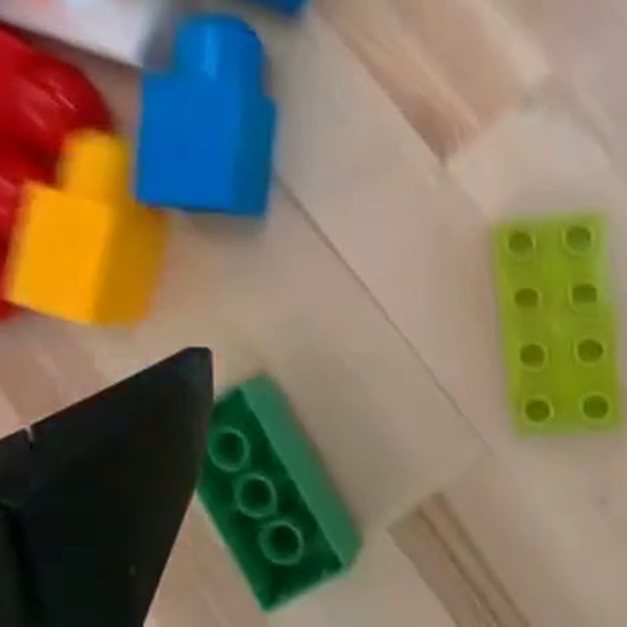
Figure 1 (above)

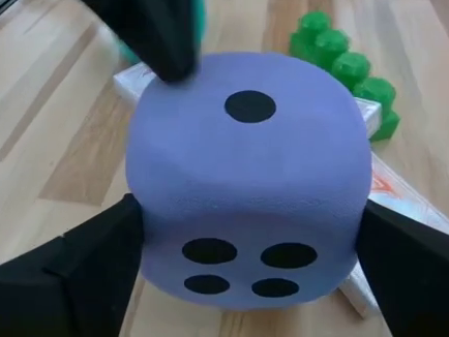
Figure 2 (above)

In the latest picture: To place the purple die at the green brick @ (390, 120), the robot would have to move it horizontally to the right in the image.
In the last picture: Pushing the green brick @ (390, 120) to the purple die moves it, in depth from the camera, closer
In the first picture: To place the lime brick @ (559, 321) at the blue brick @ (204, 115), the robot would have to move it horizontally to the left in the image.
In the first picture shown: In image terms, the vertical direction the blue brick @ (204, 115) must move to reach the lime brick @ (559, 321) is down.
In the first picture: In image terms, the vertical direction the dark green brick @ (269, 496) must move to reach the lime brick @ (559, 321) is up.
